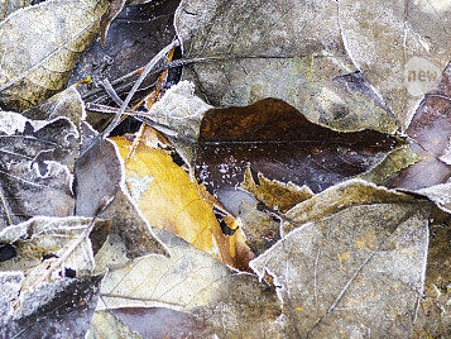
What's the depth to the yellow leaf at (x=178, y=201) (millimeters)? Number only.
238
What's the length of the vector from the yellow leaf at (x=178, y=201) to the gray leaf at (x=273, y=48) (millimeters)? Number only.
47
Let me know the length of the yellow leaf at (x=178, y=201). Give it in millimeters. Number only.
48
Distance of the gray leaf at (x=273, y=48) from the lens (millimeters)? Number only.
242
